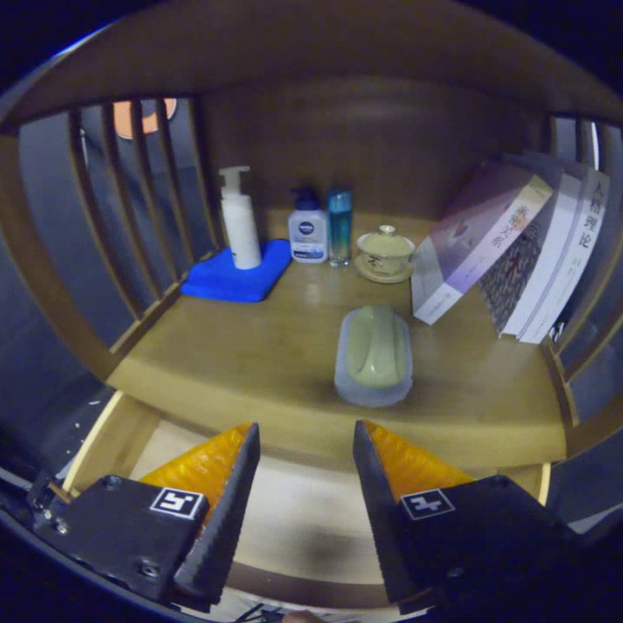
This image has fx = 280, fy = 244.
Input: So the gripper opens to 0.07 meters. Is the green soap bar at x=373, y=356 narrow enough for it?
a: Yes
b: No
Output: a: Yes
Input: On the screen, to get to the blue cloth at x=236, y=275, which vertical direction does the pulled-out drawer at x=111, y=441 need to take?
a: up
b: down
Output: a: up
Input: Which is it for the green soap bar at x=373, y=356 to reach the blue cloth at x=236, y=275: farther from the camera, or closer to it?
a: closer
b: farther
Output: b: farther
